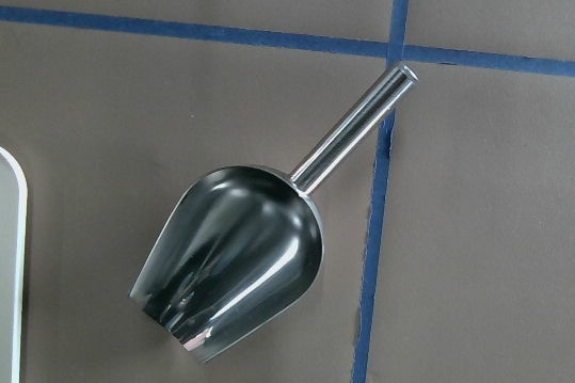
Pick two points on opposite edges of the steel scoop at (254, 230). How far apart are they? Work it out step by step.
Actual size: about 23.3 cm
Edges: (166, 329), (403, 64)
Apparent size = sqrt((403 - 166)^2 + (329 - 64)^2) = 356 px
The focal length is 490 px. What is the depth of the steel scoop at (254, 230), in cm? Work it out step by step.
Depth = focal length * actual size / apparent size = 490 * 23.3 / 356 = 32.1 cm
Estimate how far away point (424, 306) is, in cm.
34.7
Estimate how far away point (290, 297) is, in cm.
31.5
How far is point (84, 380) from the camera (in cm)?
35.7
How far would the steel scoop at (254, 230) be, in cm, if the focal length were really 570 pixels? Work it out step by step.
Depth = focal length * actual size / apparent size = 570 * 23.3 / 356 = 37.3 cm
